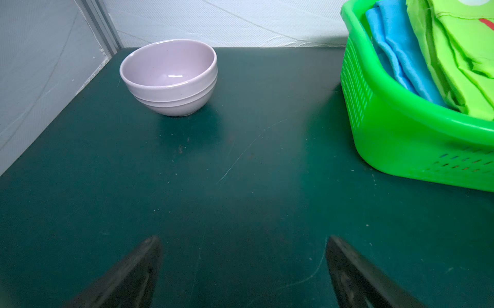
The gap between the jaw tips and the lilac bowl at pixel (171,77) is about 25.6 cm.
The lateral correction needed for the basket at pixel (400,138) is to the right.
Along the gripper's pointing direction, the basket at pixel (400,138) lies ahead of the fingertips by 7.1 cm.
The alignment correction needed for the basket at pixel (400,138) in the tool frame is 13.1 cm right and 3.1 cm up.
